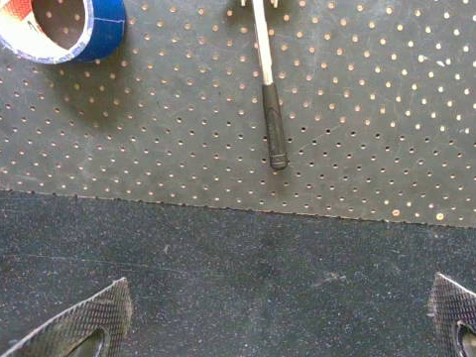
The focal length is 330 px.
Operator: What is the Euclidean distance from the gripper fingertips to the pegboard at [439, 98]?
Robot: 284 mm
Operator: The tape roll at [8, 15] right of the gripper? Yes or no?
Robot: no
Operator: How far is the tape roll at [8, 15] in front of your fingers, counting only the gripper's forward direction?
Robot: 217 mm
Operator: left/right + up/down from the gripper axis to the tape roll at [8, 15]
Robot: left: 225 mm, then up: 68 mm
